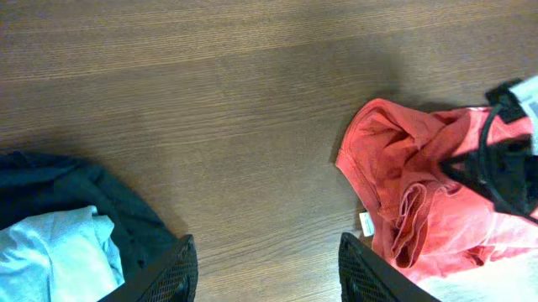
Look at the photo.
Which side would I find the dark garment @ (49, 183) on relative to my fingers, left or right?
left
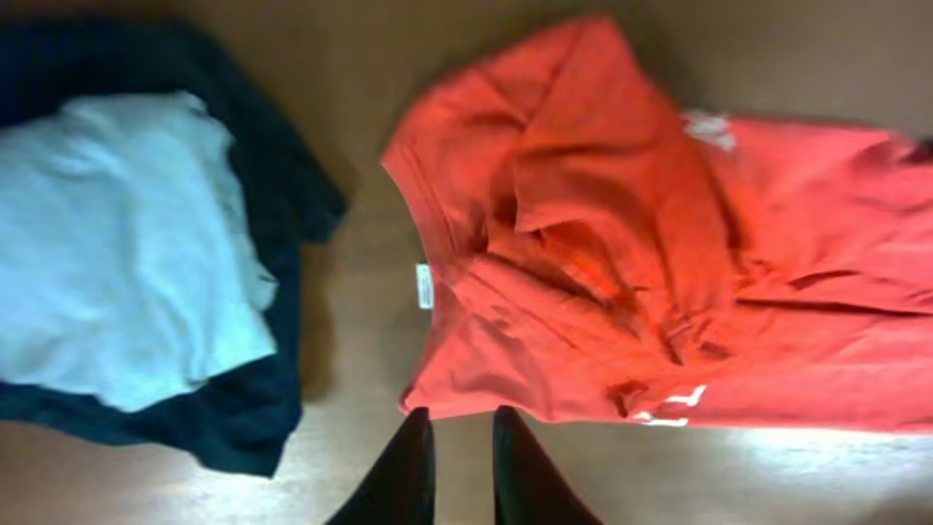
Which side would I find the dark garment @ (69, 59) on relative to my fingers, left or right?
left
